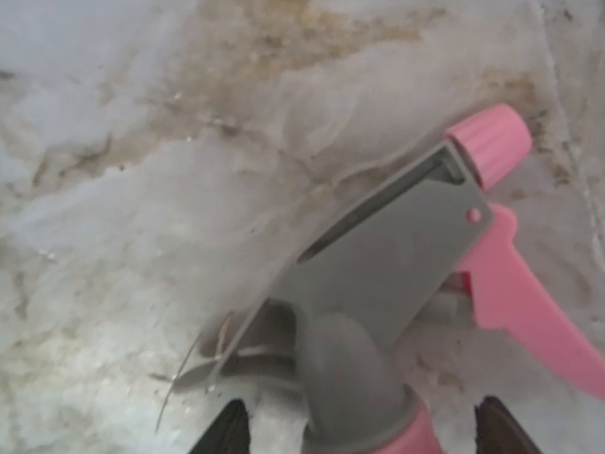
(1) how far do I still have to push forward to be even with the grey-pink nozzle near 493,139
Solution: 2.7 centimetres
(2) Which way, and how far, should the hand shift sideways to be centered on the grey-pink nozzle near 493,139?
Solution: right by 2.9 centimetres
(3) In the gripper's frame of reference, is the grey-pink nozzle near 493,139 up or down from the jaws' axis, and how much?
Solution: up by 5.4 centimetres
